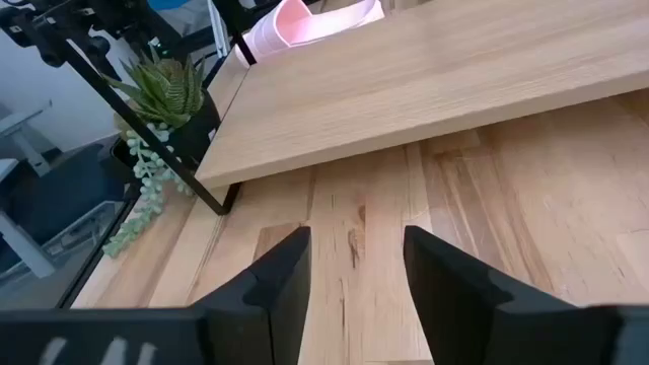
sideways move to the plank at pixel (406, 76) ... Right by 49 mm.
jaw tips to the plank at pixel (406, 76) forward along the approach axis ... 178 mm.
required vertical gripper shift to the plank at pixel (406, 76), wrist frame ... Up by 43 mm.
